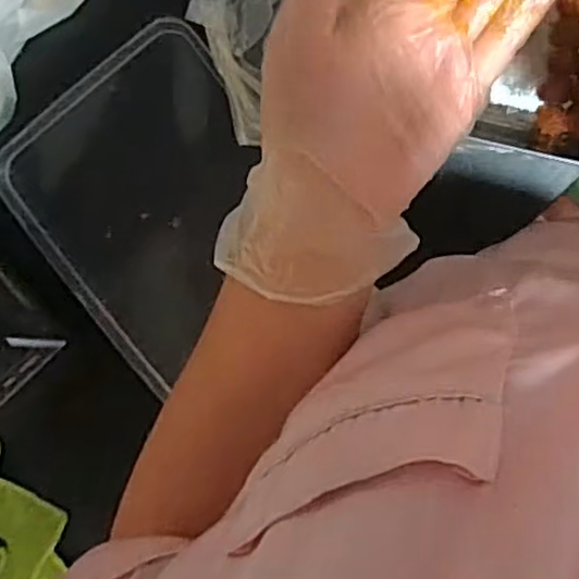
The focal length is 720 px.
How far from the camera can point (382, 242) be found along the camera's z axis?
0.288 m

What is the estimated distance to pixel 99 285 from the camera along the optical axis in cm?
64.7

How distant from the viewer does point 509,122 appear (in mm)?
469

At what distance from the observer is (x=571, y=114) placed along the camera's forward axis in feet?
1.494

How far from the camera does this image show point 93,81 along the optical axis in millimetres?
546

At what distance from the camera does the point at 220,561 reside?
23.5 centimetres

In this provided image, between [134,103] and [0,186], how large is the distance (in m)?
0.123

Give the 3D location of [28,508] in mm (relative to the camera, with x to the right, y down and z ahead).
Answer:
(-199, 164, 656)

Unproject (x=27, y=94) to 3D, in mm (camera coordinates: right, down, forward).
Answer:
(-199, -156, 574)

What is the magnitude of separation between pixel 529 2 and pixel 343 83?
0.081 meters

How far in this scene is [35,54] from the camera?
1.854 ft

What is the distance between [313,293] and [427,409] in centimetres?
8.2

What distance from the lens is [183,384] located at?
1.169 ft

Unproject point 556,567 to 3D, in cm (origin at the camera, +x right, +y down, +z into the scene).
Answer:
(6.9, 6.9, 19.0)

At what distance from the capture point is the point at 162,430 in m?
0.365
